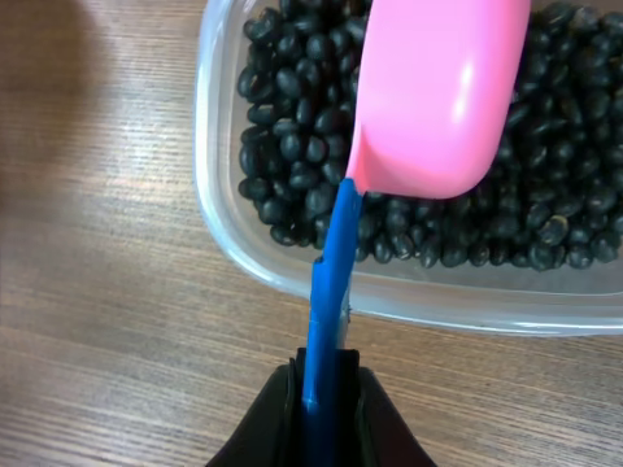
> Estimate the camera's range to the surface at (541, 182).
15.0 cm
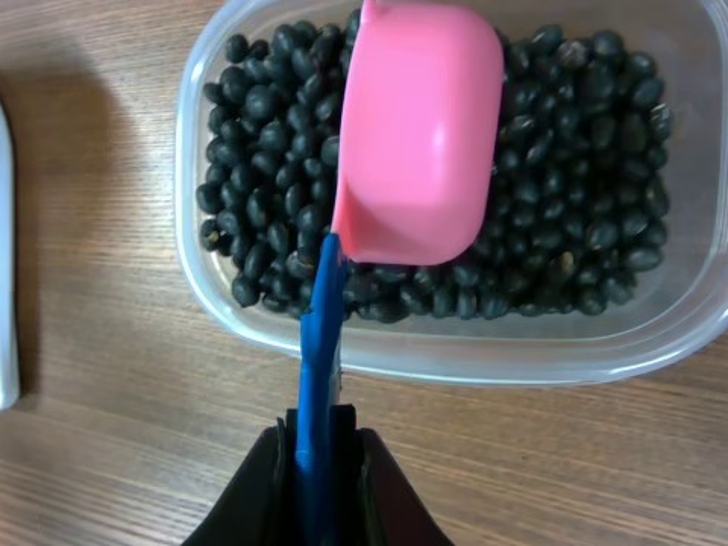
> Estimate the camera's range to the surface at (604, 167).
15.8 cm
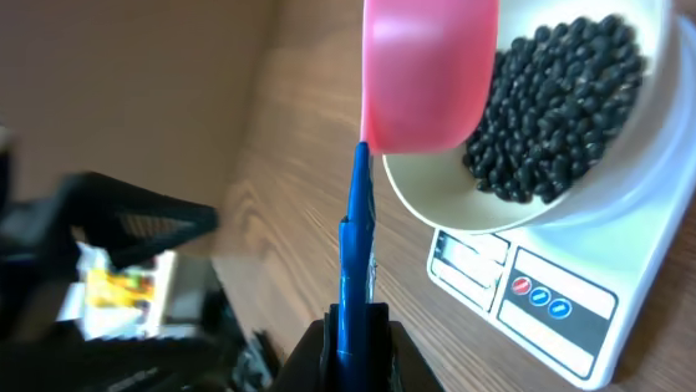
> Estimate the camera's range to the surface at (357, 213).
8.8 cm
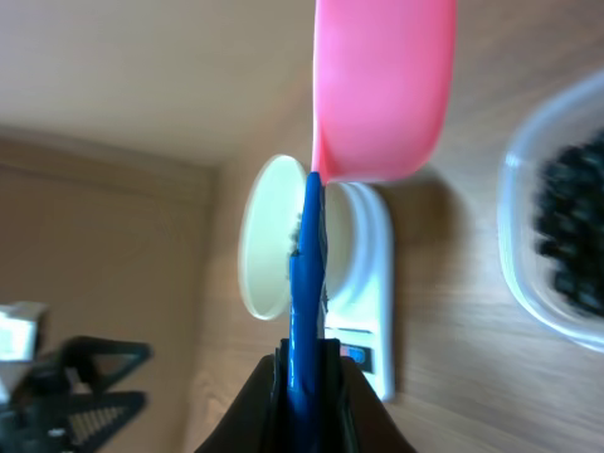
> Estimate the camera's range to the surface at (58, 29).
63.9 cm
